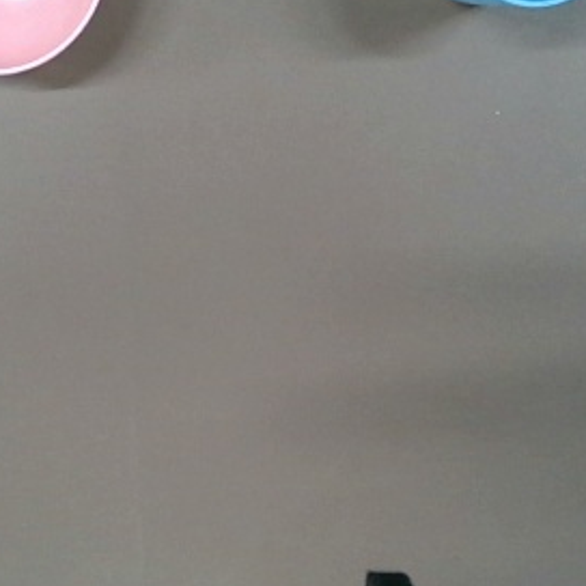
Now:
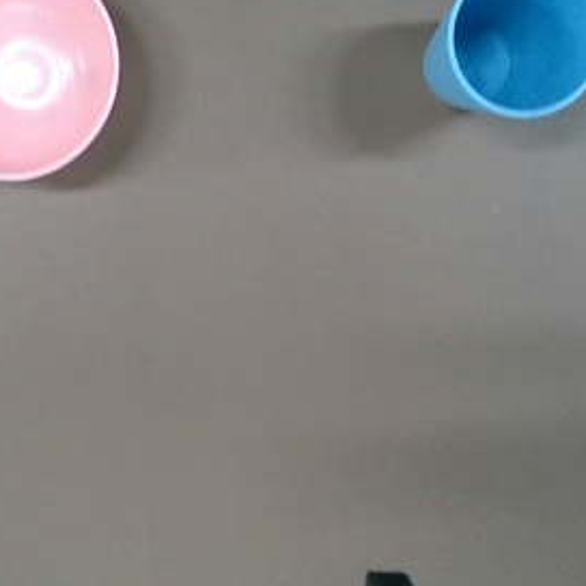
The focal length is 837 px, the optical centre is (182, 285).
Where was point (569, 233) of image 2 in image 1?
[574, 136]
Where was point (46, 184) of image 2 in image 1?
[31, 81]
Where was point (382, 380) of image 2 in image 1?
[377, 286]
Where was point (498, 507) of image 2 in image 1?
[491, 415]
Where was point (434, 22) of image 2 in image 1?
out of view
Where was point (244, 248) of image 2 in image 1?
[238, 150]
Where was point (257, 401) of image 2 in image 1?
[250, 308]
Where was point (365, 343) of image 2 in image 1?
[360, 249]
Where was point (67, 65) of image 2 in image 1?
out of view
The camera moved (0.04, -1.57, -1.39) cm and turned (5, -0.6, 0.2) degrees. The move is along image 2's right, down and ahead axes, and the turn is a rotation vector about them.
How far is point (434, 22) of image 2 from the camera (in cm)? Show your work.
Match in image 1: out of view, so can't triangulate
Depth: about 53.3 cm
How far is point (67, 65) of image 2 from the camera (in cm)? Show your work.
Match in image 1: out of view, so can't triangulate
Depth: about 52.9 cm
